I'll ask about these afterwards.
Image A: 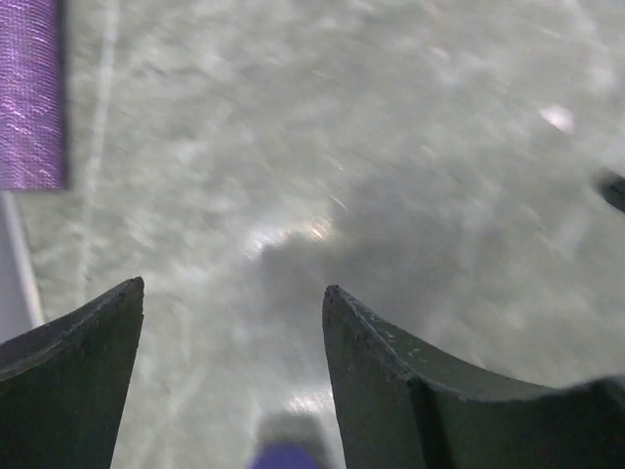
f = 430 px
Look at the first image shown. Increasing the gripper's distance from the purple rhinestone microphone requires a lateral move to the right.
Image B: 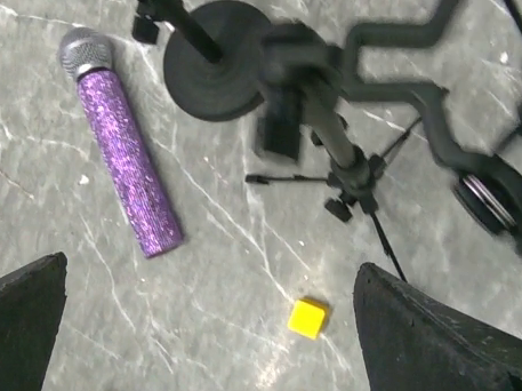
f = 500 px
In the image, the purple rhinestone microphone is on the left.
